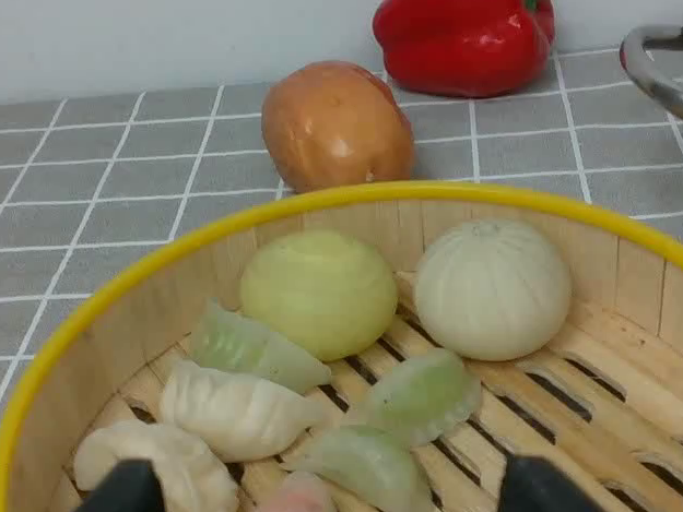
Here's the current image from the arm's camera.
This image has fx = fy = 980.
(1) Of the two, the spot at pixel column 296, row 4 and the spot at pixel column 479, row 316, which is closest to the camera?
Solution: The spot at pixel column 479, row 316.
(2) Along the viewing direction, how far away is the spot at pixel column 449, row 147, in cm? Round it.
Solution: About 47 centimeters.
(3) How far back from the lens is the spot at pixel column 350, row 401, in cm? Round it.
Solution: About 32 centimeters.
